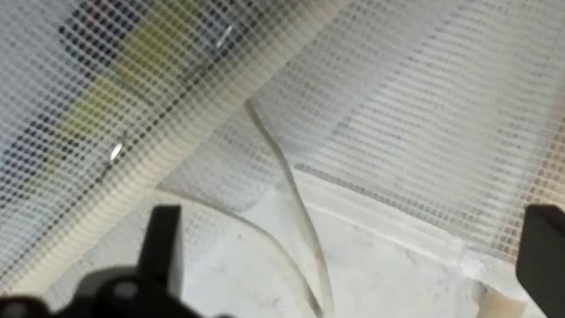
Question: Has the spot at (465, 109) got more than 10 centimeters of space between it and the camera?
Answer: Yes

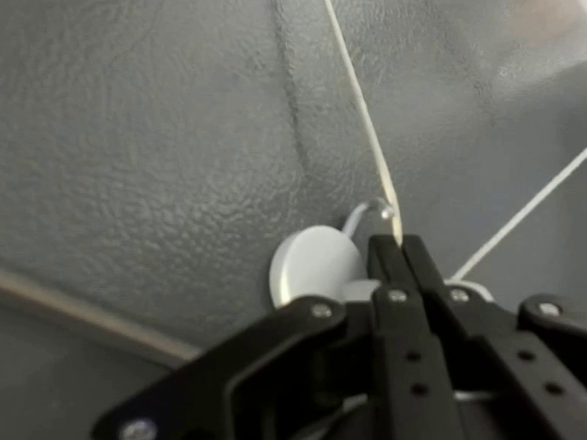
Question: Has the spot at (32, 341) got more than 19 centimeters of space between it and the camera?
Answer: No

